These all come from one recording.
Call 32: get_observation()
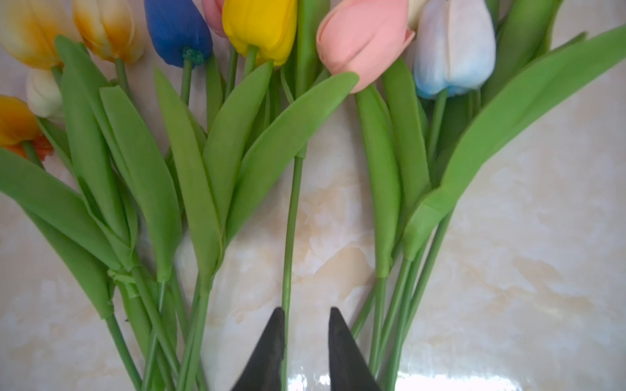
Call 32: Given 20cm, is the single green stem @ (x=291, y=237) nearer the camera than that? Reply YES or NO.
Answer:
YES
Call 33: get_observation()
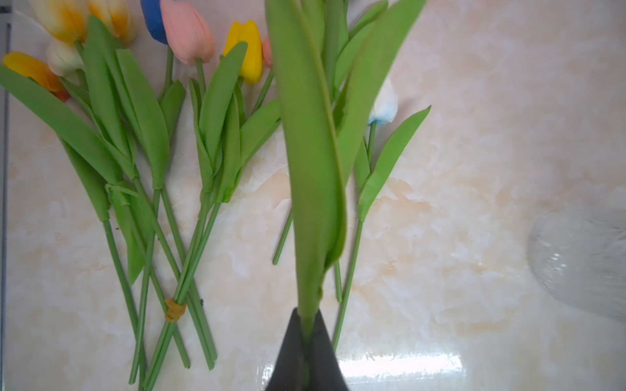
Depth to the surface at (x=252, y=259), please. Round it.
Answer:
21cm
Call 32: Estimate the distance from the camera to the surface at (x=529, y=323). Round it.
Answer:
13cm
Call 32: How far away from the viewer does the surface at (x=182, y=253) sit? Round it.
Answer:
15cm
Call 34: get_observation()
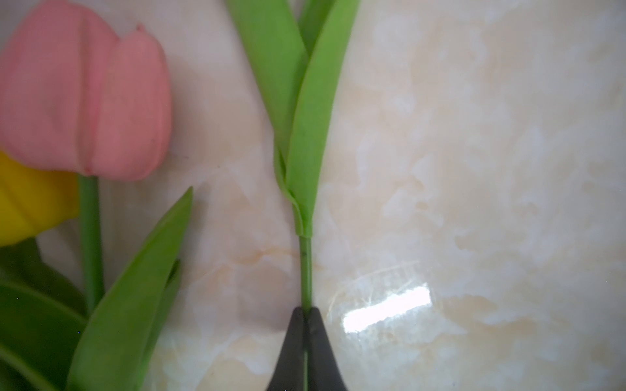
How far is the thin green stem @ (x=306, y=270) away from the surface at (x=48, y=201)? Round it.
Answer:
8cm
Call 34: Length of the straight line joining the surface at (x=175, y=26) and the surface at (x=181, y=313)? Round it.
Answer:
10cm
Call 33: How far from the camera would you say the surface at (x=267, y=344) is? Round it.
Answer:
20cm
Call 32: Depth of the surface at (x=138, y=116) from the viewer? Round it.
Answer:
12cm
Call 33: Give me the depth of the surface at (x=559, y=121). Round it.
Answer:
21cm
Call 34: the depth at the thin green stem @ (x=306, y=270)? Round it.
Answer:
9cm
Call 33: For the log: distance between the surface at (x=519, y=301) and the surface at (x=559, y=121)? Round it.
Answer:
16cm
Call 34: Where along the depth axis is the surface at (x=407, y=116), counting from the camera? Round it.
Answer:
8cm
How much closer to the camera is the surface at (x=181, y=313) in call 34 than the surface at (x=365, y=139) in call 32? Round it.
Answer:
3cm
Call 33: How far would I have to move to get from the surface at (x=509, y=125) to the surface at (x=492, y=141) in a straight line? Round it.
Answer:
2cm
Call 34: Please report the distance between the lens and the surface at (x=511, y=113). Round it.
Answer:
8cm
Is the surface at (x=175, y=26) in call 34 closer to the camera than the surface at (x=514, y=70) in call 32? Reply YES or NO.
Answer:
YES
